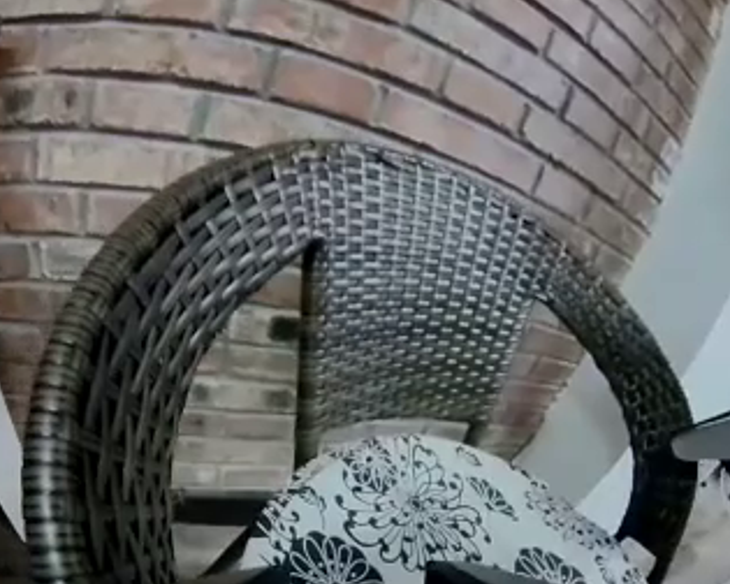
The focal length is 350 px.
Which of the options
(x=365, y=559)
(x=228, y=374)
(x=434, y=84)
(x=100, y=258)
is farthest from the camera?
(x=228, y=374)

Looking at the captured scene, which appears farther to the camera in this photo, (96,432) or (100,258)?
(100,258)

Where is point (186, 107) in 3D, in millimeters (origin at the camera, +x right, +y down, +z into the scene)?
(-185, -205, 351)

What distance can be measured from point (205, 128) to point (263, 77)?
3.19 inches

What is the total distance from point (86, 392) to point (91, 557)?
0.056 meters

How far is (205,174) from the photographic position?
0.193 m

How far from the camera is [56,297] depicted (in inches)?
14.42

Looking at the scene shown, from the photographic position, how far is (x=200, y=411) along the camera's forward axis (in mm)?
475

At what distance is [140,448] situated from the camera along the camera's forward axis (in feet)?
0.392

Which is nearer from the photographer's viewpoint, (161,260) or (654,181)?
(161,260)

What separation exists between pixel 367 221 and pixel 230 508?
57.0 cm

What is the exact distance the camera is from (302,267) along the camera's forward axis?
0.283m

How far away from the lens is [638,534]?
11.11 inches

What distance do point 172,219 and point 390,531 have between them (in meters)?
0.283

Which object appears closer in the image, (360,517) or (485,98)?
(360,517)

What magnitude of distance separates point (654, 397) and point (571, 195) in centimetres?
32.5

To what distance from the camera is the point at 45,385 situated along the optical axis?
0.088 meters

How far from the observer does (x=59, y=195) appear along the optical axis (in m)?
0.334

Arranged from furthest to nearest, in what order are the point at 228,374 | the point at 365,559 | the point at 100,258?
the point at 228,374 > the point at 365,559 > the point at 100,258

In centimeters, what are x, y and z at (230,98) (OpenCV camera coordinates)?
(-13.9, -21.3, 36.1)

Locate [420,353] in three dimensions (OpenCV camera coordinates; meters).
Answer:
(0.059, 0.064, 0.366)

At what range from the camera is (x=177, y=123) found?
0.354 meters

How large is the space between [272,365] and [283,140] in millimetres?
291
